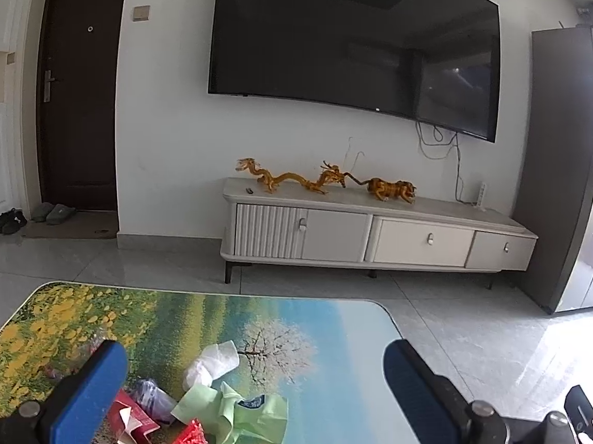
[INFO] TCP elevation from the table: 19cm.
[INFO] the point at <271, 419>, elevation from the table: 4cm.
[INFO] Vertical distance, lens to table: 27cm.
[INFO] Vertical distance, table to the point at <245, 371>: 0cm.
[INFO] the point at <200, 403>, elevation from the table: 3cm.
